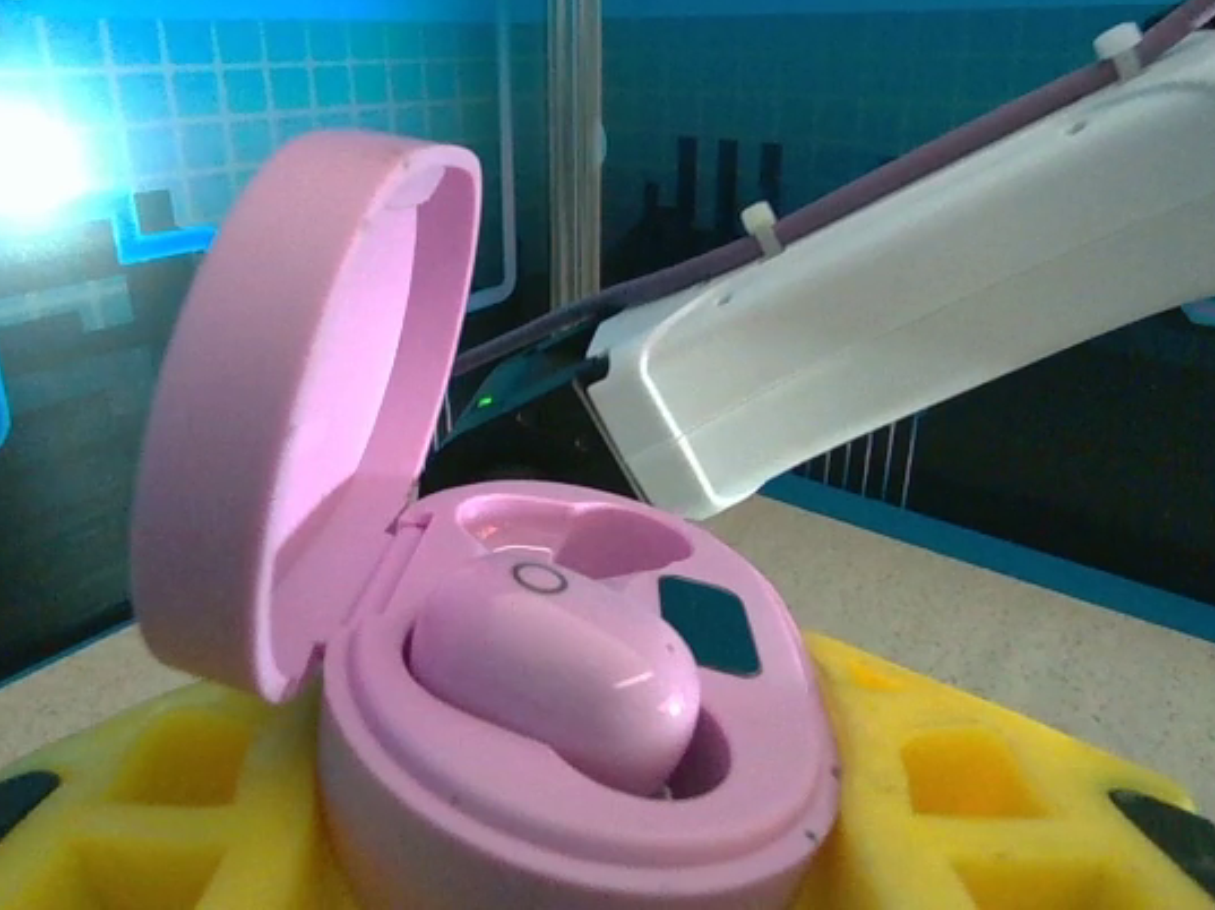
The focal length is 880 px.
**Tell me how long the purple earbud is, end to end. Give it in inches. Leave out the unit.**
0.8

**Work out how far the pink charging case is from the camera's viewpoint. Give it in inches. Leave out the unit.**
2.1

